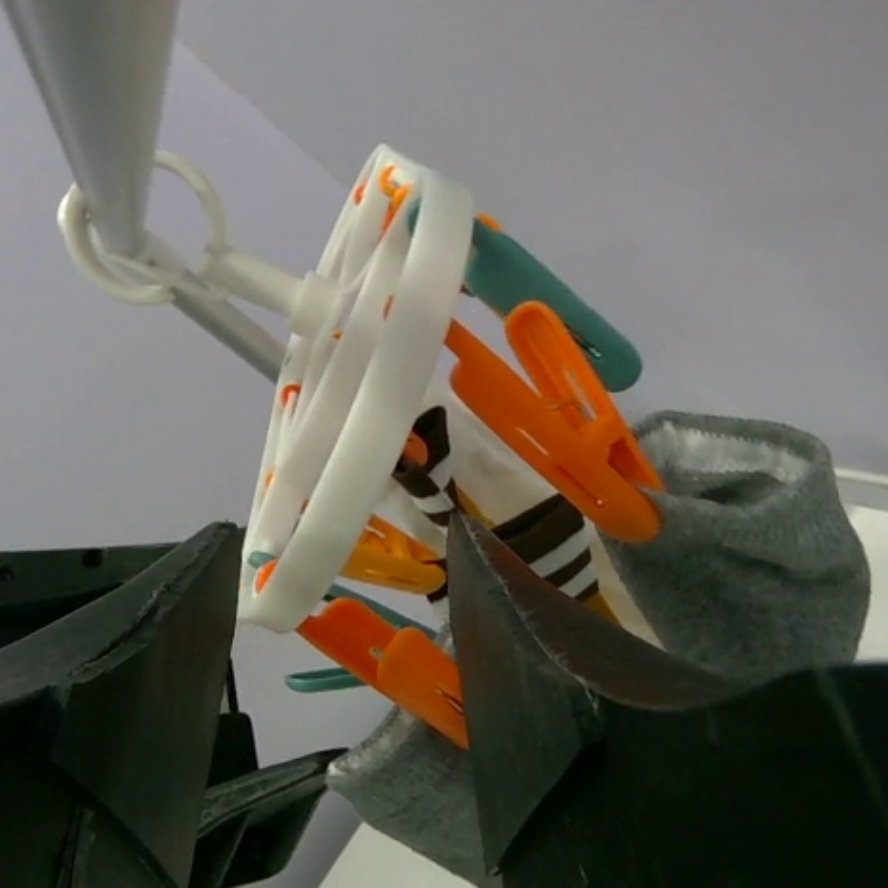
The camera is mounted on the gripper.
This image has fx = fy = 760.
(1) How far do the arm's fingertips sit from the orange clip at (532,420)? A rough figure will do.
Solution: 4 cm.
